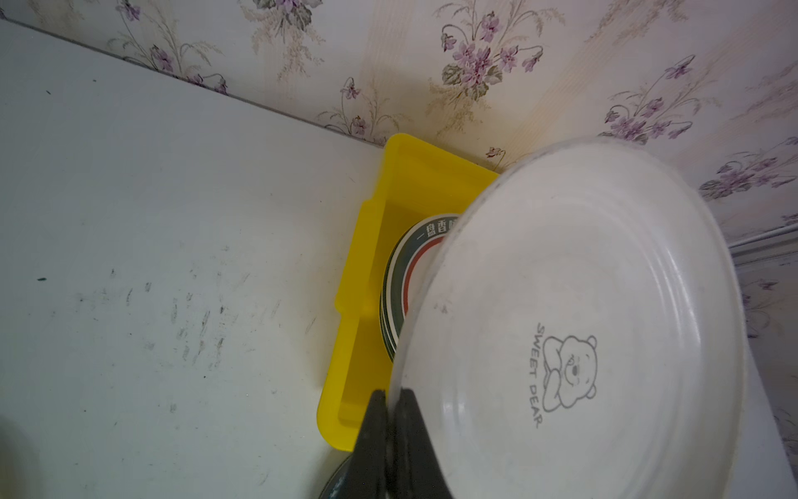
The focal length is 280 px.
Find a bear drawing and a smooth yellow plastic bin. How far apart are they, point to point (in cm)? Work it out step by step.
Bear drawing: at (569, 357), depth ≈ 13.9 cm
Smooth yellow plastic bin: at (428, 184), depth ≈ 31.3 cm
Difference in the image plane ≈ 12.6 cm
Depth difference = 31.3 - 13.9 = 17.4 cm
Total distance = √(difference in the image plane² + depth difference²) = √(12.6² + 17.4²) = 21.5 cm
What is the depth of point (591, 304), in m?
0.143
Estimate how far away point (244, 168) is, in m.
0.314
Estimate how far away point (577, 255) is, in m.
0.139
